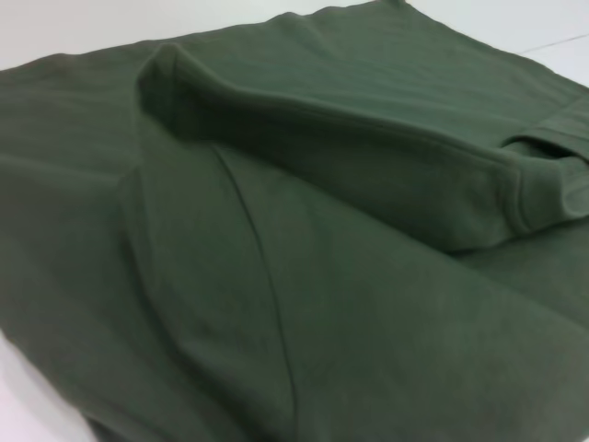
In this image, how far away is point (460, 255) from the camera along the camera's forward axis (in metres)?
0.31

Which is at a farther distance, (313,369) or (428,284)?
(428,284)

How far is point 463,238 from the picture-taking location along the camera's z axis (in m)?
0.32

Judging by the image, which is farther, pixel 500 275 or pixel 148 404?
pixel 500 275

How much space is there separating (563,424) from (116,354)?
186 millimetres

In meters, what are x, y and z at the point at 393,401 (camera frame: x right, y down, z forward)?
(0.043, 0.073, 0.232)

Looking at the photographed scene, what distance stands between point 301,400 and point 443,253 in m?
0.13

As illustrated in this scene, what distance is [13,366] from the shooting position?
0.23 m

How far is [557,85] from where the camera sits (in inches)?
20.09

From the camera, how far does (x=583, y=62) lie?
574mm

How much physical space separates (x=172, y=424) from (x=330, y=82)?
31.5 cm

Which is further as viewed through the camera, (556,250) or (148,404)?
(556,250)

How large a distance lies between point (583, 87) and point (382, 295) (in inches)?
14.63

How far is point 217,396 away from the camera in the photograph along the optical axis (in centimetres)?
22.2

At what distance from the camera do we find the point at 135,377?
0.22 m

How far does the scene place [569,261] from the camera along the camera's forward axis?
12.50 inches

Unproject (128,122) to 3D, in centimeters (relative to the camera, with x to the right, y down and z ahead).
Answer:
(-10.4, -6.6, 36.5)
